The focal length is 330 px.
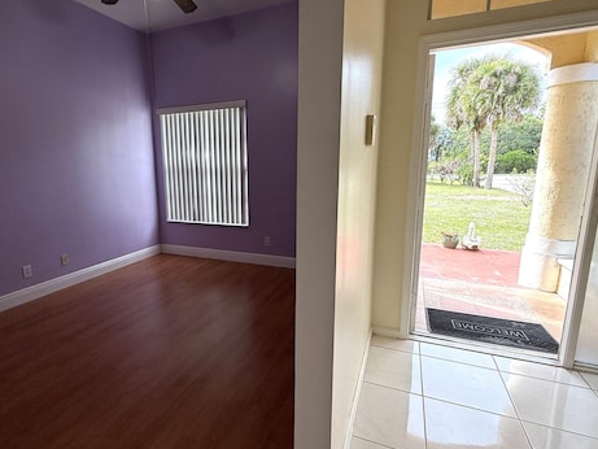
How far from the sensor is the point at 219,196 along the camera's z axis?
443cm

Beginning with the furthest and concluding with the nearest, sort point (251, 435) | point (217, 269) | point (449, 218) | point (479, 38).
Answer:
point (449, 218)
point (217, 269)
point (479, 38)
point (251, 435)

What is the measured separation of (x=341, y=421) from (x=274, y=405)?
1.76ft

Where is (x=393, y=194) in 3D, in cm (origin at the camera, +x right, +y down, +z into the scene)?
(65, -22, 246)

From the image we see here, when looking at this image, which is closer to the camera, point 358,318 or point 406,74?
point 358,318

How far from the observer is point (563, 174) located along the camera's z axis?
12.1ft

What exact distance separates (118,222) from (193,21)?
275 centimetres

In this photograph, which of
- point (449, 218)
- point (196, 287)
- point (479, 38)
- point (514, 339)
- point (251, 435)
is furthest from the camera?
point (449, 218)

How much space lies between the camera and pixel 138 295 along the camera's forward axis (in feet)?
10.6

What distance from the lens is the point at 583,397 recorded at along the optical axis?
6.93 feet

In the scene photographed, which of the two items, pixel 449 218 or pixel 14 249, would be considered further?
pixel 449 218

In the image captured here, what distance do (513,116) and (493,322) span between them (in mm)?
3929

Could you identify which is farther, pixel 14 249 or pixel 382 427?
pixel 14 249

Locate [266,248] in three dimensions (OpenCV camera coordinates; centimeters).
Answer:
(-47, 32, 434)

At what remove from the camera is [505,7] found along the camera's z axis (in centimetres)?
217

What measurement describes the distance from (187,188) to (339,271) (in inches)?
155

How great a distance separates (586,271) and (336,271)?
2.04m

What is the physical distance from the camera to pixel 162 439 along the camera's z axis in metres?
1.54

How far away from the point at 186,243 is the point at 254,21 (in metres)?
3.06

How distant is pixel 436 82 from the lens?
2333mm

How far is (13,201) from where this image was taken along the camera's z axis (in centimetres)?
277

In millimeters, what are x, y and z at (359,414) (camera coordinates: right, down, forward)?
(309, 1029, 1830)

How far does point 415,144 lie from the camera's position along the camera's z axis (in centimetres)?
235
